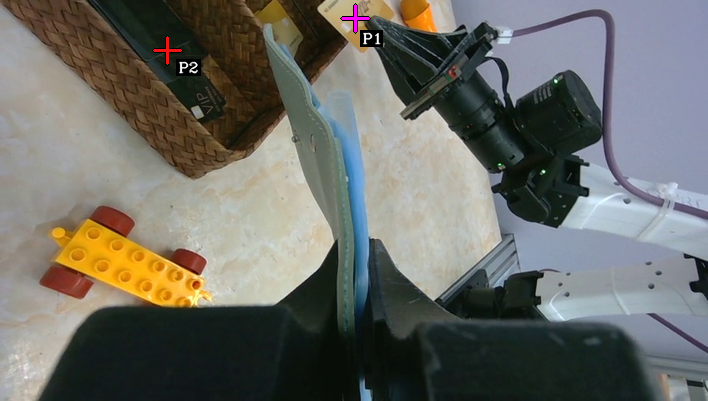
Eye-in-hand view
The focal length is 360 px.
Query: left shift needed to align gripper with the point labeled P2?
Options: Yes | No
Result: Yes
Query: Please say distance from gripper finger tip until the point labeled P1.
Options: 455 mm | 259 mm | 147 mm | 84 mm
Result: 259 mm
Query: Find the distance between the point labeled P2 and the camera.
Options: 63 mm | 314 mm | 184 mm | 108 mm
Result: 314 mm
